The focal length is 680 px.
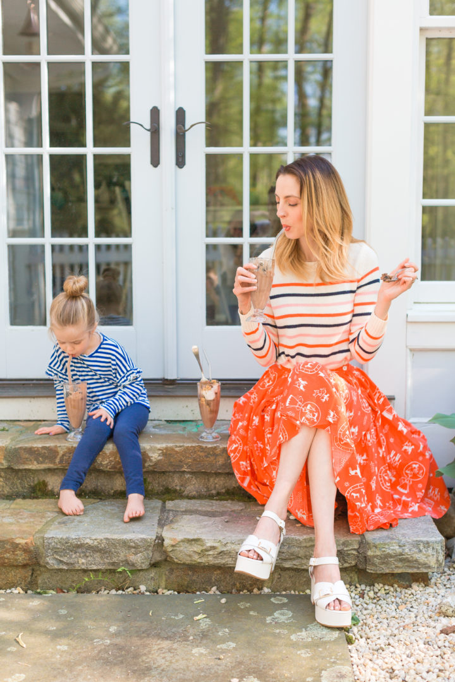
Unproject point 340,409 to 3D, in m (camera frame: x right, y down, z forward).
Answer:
(0.35, 0.21, 2.09)

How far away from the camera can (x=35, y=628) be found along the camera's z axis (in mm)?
1960

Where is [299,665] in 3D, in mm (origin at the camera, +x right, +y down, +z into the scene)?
(188, 843, 1765)

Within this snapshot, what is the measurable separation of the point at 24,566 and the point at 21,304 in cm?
125

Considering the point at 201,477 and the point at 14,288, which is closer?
the point at 201,477

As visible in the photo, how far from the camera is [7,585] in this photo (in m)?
2.30

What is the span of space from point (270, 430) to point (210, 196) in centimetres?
123

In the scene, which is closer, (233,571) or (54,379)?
(233,571)

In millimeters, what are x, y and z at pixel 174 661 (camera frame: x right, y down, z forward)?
(-141, 846, 1795)

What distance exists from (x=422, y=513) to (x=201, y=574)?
0.80 m

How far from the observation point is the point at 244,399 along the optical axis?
7.91 feet

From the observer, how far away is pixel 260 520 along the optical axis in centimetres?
201

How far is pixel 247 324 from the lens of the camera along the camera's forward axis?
2.22 meters

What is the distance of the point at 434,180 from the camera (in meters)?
2.94

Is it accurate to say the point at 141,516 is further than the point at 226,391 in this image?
No

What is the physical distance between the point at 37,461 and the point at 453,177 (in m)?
2.09

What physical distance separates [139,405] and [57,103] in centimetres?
139

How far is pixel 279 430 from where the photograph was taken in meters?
2.07

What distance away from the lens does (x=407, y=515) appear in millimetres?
2371

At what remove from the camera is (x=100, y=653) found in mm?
1828

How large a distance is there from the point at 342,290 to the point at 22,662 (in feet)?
4.83
